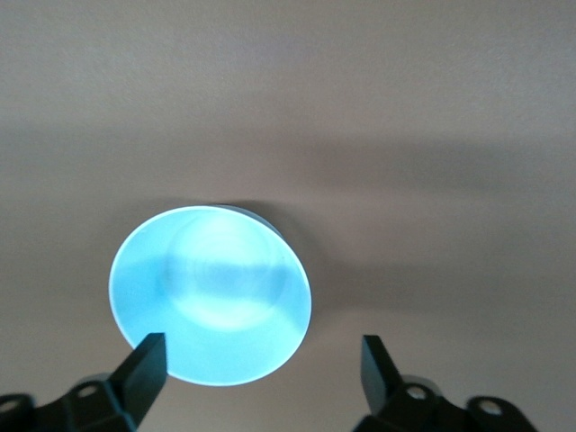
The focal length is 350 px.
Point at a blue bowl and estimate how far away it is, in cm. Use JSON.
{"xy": [209, 276], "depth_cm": 24.9}
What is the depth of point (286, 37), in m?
0.203
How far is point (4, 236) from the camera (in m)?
0.244
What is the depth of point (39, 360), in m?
0.274
